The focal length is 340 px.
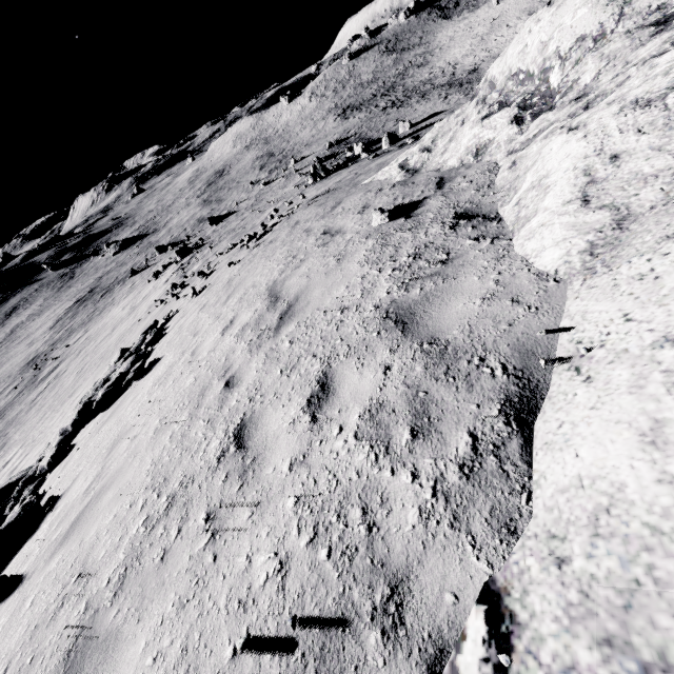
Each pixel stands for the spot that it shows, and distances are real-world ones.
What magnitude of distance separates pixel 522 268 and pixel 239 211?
49.8 metres

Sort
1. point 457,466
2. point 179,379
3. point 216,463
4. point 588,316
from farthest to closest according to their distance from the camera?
point 179,379
point 216,463
point 588,316
point 457,466

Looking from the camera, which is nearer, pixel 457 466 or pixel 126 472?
pixel 457 466

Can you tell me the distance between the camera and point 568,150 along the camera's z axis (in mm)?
3654

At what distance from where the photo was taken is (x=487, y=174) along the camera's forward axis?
5.63 meters

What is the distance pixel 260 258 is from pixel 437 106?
137 ft

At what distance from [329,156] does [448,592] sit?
5283 cm

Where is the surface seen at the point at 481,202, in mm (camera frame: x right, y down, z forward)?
(2071, -1921, 4820)

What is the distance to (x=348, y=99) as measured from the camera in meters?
76.7

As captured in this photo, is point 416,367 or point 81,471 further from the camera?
point 81,471

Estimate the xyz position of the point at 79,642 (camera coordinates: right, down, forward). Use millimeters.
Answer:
(-2180, 2590, 2854)

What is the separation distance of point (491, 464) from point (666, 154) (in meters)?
3.03

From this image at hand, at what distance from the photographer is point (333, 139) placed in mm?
55875

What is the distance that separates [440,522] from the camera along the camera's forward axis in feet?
6.28

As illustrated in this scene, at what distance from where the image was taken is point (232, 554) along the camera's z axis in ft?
8.52

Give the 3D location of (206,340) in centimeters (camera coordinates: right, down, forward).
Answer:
(-278, 8, 720)

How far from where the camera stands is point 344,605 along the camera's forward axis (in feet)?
6.14

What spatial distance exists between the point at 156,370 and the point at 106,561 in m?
5.76

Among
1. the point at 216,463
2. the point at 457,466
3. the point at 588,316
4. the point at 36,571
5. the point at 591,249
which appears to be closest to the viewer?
the point at 457,466

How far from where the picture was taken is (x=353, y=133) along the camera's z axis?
52.2m

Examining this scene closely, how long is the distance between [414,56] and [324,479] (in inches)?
3906

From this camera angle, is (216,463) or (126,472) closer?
(216,463)

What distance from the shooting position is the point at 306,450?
296cm
